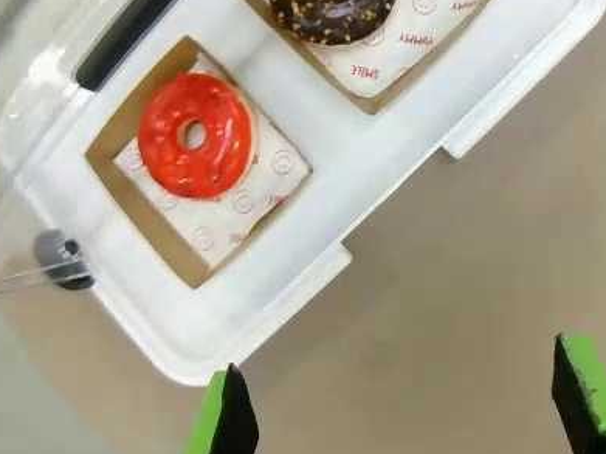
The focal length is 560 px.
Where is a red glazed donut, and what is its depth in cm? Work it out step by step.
Position in the image: (200, 172)
Endpoints: (195, 73), (195, 199)
Size in pixels = 199 - 73 = 126 px
Actual size ~ 9.1 cm
Depth = focal length * actual size / size in pixels = 560 * 9.1 / 126 = 40.4 cm
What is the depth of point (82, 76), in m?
0.223
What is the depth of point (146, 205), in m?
0.424
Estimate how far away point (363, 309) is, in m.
0.415
